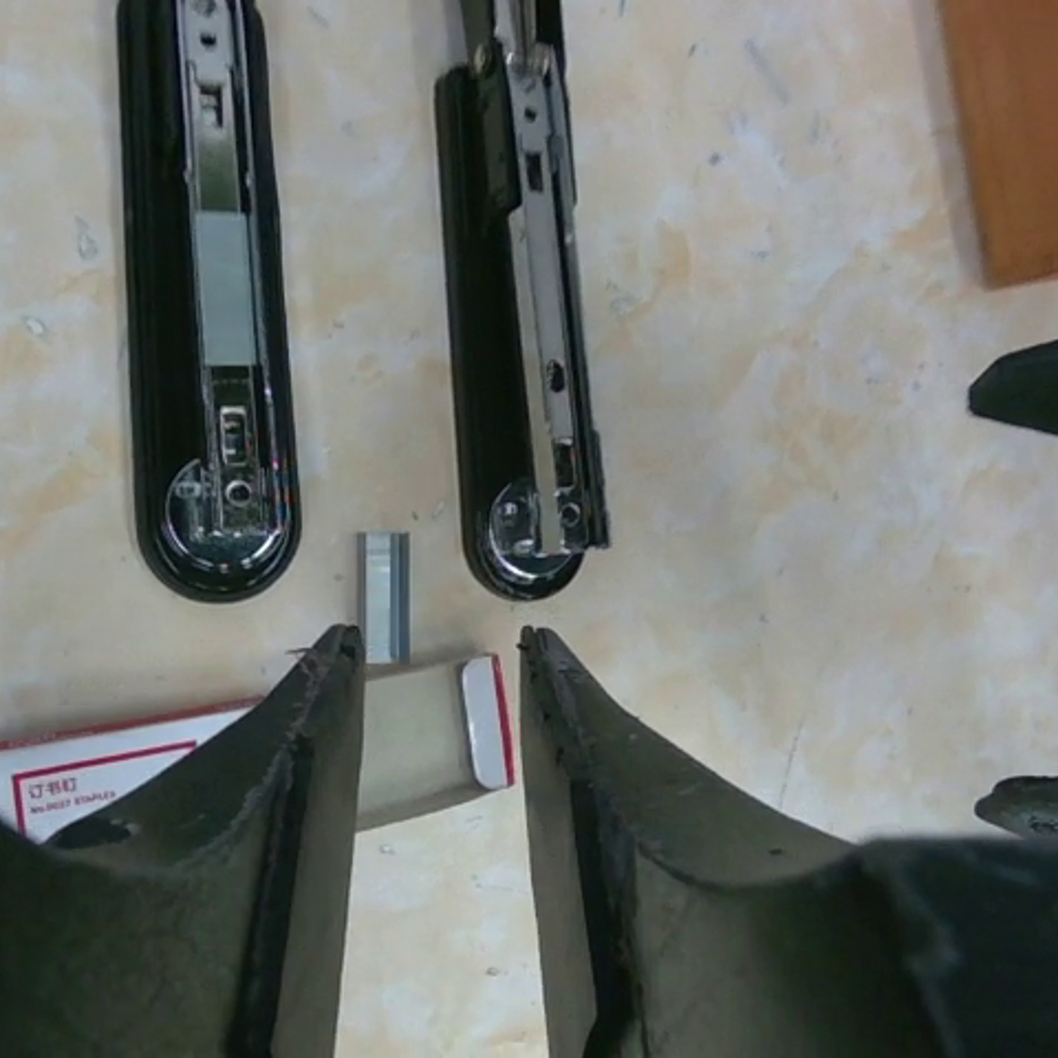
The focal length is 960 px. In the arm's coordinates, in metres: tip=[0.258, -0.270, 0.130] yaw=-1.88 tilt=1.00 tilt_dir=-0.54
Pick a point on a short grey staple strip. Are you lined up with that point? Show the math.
Short grey staple strip: pixel (382, 598)
Going straight down, the gripper lands at: (297, 637)
Gap right in the image ≈ 0.023 m
Gap up in the image ≈ 0.010 m
Image right, in the arm's axes = (cos(yaw), sin(yaw)) = (cos(-1.88), sin(-1.88)) = (-0.304, -0.953)
Image up, in the arm's axes = (-sin(yaw), cos(yaw)) = (0.953, -0.304)
Move = gap right * image right + gap up * image up = 0.023 * (-0.304, -0.953) + 0.010 * (0.953, -0.304) = (0.003, -0.025) m
New position = tip + move = (0.258, -0.270) + (0.003, -0.025) = (0.261, -0.295) m
Distance to move = sqrt(0.003^2 + (-0.025)^2) = 0.025 m
Lined up (within 0.02 m)? 0.025 >= 0.02, so no
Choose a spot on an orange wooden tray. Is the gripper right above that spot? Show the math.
Orange wooden tray: pixel (1037, 155)
Going straight down, the gripper lands at: (297, 637)
Gap right in the image ≈ 0.244 m
Gap up in the image ≈ 0.162 m
Image right, in the arm's axes = (cos(yaw), sin(yaw)) = (cos(-1.88), sin(-1.88)) = (-0.304, -0.953)
Image up, in the arm's axes = (-sin(yaw), cos(yaw)) = (0.953, -0.304)
Move = gap right * image right + gap up * image up = 0.244 * (-0.304, -0.953) + 0.162 * (0.953, -0.304) = (0.080, -0.282) m
New position = tip + move = (0.258, -0.270) + (0.080, -0.282) = (0.338, -0.552) m
Distance to move = sqrt(0.080^2 + (-0.282)^2) = 0.293 m
Lined up (within 0.02 m)? 0.293 >= 0.02, so no
